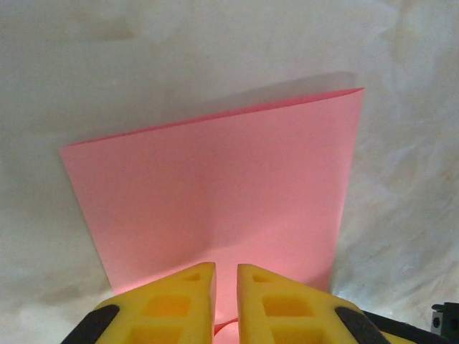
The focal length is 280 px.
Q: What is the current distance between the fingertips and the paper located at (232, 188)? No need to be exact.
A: 3 cm.
